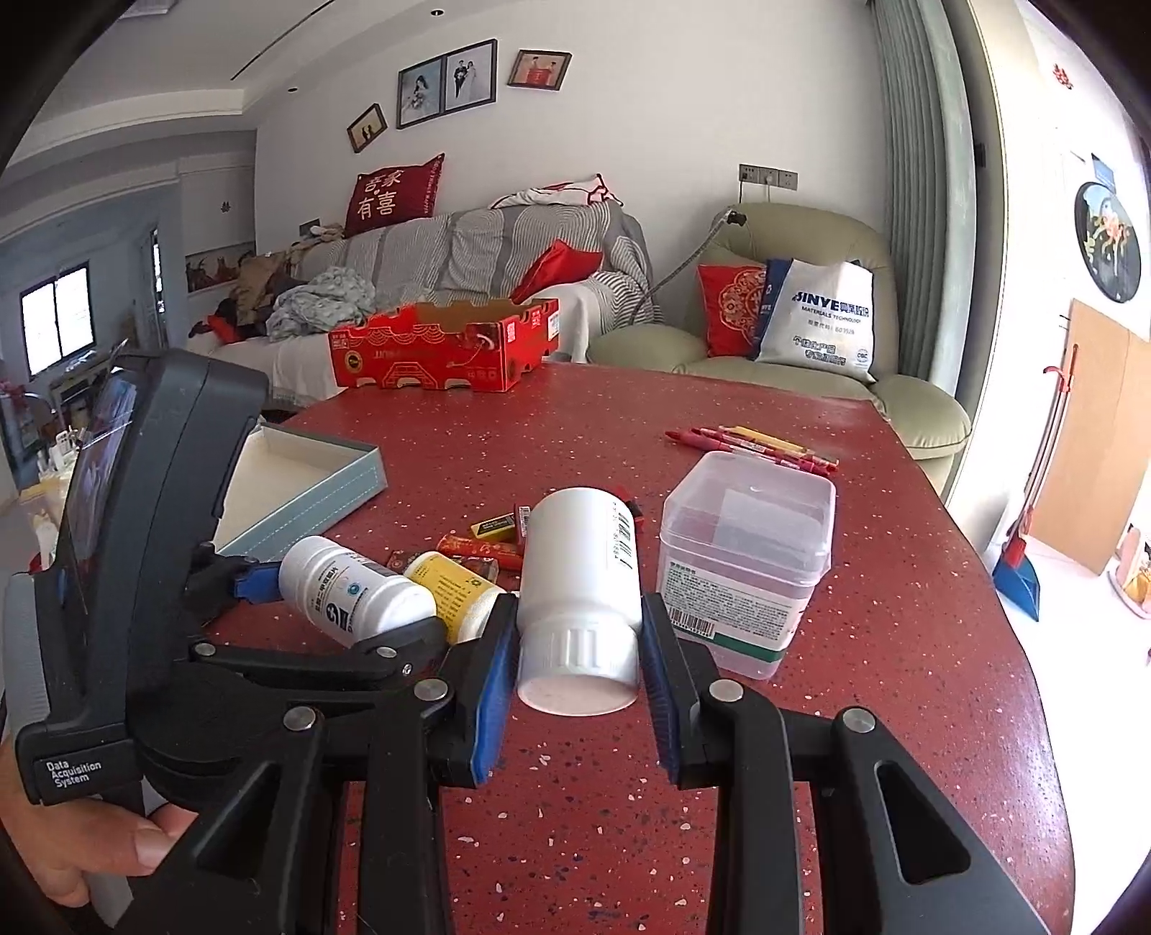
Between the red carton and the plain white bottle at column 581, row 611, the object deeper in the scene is the red carton.
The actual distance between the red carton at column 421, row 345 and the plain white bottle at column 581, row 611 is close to 52.5 cm.
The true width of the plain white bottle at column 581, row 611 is 3.0 cm.
